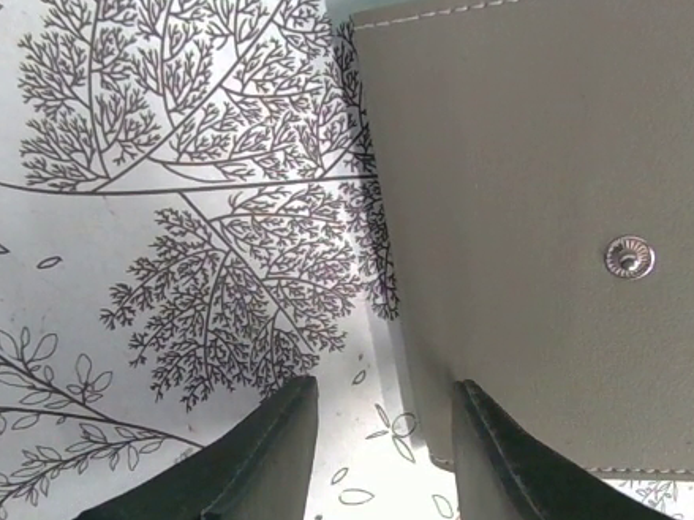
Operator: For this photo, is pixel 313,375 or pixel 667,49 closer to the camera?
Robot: Pixel 667,49.
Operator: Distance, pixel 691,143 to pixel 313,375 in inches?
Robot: Around 3.5 inches, point to point.
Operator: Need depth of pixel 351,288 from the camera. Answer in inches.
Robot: Its depth is about 6.0 inches.
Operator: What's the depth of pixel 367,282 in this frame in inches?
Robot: I'd estimate 6.1 inches.
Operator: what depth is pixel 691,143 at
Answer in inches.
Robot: Close to 4.5 inches.
